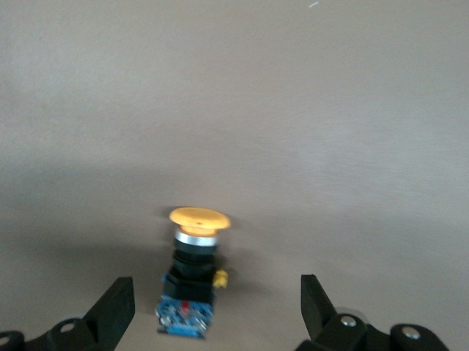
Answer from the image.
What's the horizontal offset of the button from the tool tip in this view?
Looks like 1.8 cm to the left.
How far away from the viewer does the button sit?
The depth is 19.3 cm.
